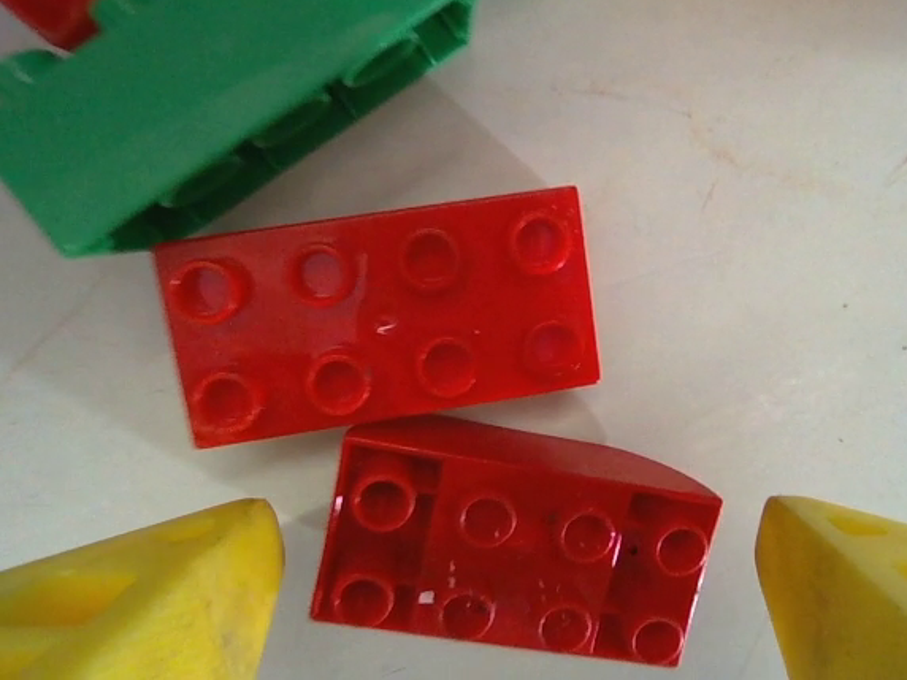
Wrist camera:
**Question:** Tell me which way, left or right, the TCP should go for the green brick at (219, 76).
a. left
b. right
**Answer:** a

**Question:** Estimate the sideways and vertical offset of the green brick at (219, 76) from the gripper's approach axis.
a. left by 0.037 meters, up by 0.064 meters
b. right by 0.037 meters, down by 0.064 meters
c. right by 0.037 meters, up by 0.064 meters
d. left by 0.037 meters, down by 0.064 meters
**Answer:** a

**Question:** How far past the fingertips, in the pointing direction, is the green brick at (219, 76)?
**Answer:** 0.010 meters

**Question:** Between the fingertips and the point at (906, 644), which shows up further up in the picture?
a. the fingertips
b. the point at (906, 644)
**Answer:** a

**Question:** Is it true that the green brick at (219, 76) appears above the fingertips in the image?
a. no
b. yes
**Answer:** b

